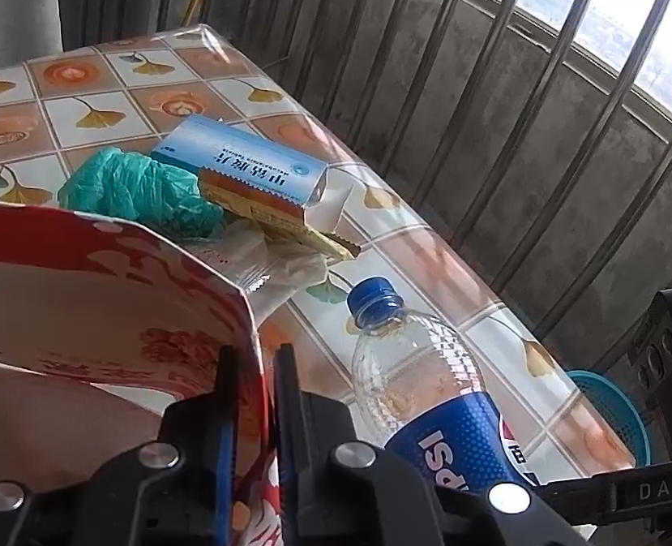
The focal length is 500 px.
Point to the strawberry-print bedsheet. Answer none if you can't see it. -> none
How far away from the viewer does the yellow-orange wrapper sit in inches? Number only. Answer none if you can't see it. -> 10.8
